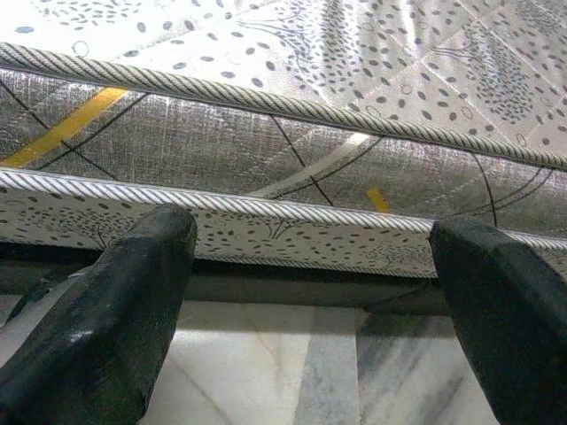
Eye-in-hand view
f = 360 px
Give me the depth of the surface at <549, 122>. 11.4 inches
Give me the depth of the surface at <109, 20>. 8.2 inches
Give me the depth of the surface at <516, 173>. 10.3 inches
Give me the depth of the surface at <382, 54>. 10.5 inches
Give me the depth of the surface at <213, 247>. 12.9 inches
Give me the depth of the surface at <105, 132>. 7.8 inches
